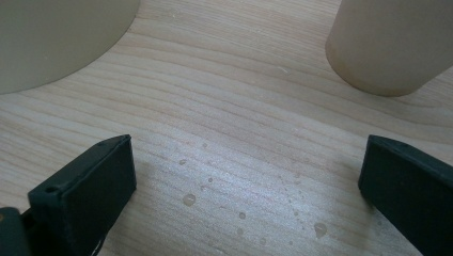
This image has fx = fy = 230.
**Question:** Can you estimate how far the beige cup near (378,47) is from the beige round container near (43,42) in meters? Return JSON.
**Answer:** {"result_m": 0.146}

